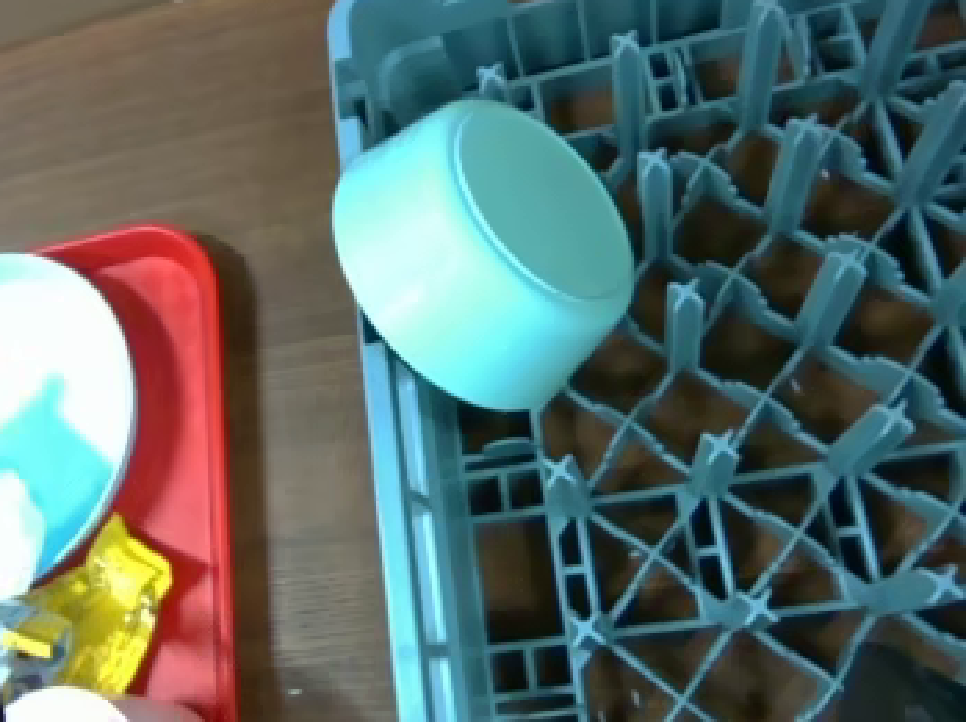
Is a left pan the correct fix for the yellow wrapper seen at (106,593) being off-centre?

Yes.

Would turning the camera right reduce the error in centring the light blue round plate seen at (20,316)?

No.

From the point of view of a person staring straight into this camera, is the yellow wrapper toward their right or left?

Right.

